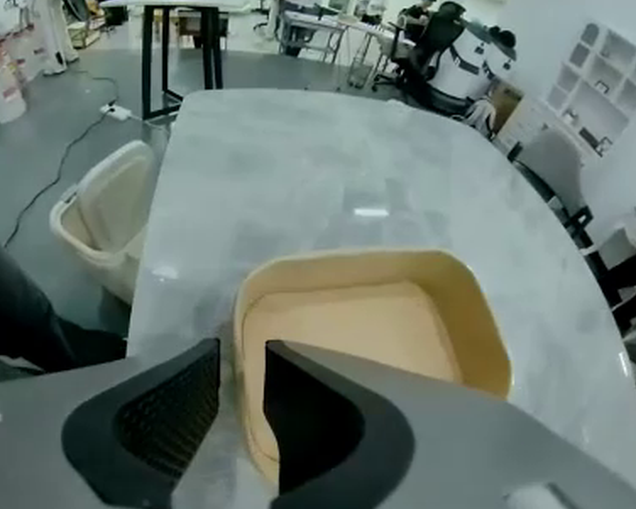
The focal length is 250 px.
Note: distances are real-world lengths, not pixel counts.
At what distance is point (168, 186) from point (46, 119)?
78.19 inches

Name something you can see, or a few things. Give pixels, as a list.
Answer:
- shallow tan container (371, 339)

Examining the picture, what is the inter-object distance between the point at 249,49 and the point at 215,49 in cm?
175.0

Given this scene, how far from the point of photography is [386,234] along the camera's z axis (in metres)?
0.242

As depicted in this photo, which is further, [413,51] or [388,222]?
[413,51]

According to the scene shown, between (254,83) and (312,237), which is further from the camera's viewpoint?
(254,83)

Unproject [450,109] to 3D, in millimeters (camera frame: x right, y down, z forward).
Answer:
(1560, -1531, 2575)

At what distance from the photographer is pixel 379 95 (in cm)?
239.7

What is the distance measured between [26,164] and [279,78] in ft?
7.095

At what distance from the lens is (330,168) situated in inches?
10.56

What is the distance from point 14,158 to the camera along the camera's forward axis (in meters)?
0.722

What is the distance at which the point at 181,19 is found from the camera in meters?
1.860

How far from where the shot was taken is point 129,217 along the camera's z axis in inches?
16.09

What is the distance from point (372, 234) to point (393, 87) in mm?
3175

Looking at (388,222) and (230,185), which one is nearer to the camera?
(230,185)

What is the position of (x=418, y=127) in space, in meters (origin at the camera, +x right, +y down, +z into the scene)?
(0.181, -0.208, 0.412)

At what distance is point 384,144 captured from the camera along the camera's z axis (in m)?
0.337

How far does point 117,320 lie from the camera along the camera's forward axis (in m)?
0.690
